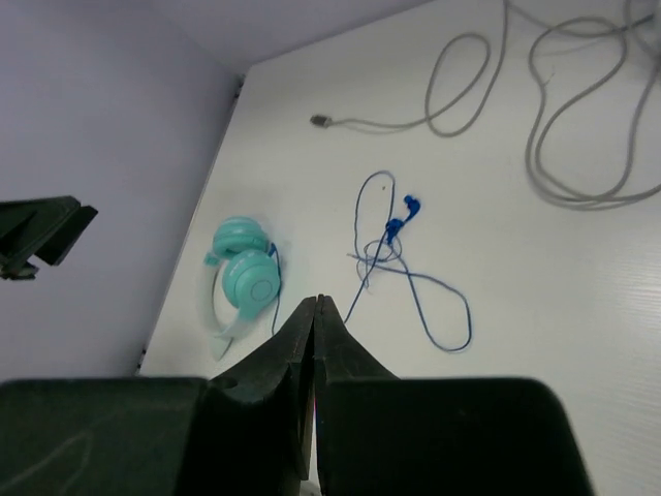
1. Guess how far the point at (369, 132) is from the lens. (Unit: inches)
23.9 inches
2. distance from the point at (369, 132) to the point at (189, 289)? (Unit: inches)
17.4 inches
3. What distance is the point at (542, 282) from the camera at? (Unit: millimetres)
390 millimetres
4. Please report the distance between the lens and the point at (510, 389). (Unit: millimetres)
33 millimetres
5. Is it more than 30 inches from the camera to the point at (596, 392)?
no
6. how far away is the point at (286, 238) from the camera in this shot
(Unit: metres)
0.646 metres
